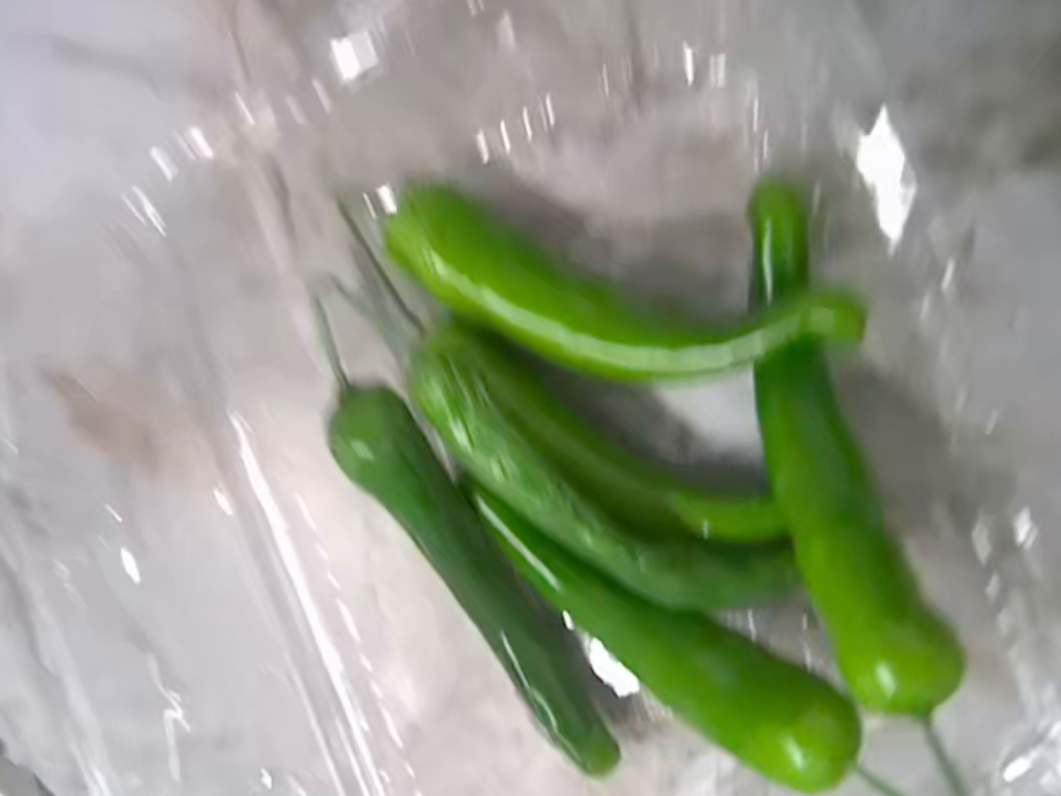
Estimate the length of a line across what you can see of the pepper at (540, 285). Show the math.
Actual size ≈ 8.7 cm
Edges: (383, 243), (778, 349)
Size in the image = √((778 - 383)² + (349 - 243)²) = 409 px
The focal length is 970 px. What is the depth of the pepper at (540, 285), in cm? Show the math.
Distance = focal length · actual size / size in the image = 970 · 8.7 / 409 = 20.6 cm
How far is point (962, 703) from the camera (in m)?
0.220
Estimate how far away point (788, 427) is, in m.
0.199
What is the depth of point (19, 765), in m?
0.292
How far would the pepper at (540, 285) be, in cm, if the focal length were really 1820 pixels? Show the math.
Distance = focal length · actual size / size in the image = 1820 · 8.7 / 409 = 38.7 cm
